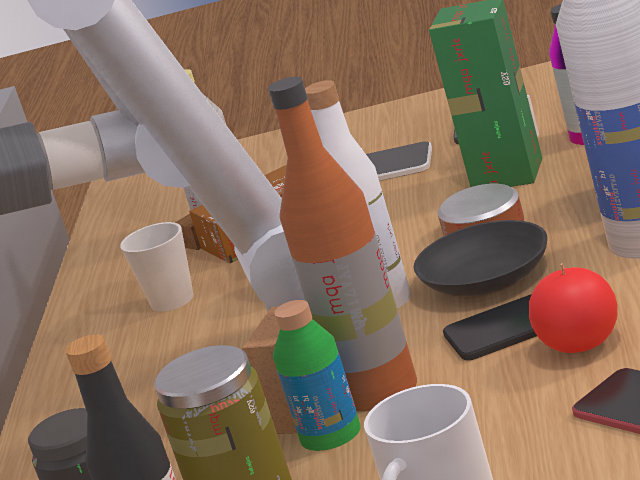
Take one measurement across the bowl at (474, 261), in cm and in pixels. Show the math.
Real span ≈ 12.9 cm
Edge pixels: (418, 277), (546, 241)
Span in pixels = √((546 - 418)² + (277 - 241)²) = 133 px
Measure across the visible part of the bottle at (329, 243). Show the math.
Real span ≈ 7.4 cm
Edge pixels: (291, 255), (373, 230)
Span in pixels = √((373 - 291)² + (255 - 230)²) = 86 px
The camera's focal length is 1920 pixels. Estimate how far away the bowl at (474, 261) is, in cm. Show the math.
Depth = focal length × real span / span in pixels = 1920 × 12.9 / 133 = 186.2 cm
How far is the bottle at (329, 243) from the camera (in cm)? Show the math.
Depth = focal length × real span / span in pixels = 1920 × 7.4 / 86 = 165.2 cm
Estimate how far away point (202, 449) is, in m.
1.54
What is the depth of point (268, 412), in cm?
157.6
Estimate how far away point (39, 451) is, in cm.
154.9
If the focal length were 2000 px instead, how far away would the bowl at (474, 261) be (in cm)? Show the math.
Depth = focal length × real span / span in pixels = 2000 × 12.9 / 133 = 194.0 cm
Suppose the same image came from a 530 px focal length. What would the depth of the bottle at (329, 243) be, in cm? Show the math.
Depth = focal length × real span / span in pixels = 530 × 7.4 / 86 = 45.6 cm
